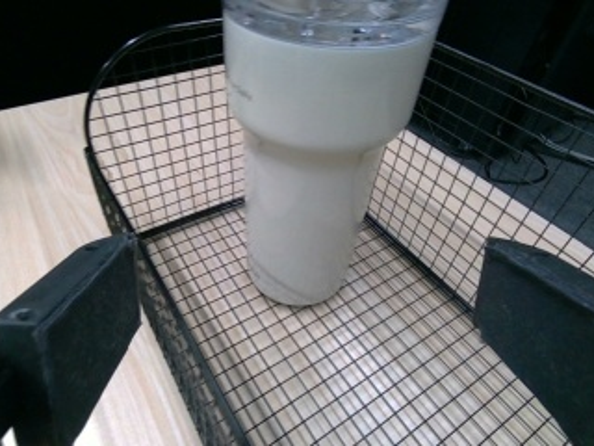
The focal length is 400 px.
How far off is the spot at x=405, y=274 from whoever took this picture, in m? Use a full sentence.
Seen from the camera, the spot at x=405, y=274 lies at a depth of 0.33 metres.
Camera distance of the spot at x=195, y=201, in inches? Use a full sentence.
The camera is separated from the spot at x=195, y=201 by 15 inches.
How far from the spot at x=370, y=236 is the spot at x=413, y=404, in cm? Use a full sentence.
The real-world distance between the spot at x=413, y=404 and the spot at x=370, y=236 is approximately 14 centimetres.
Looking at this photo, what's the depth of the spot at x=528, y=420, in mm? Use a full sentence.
Looking through the camera, the spot at x=528, y=420 is about 257 millimetres away.
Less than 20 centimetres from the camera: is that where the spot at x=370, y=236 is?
No.
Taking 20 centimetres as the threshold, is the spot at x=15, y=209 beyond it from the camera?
Yes.
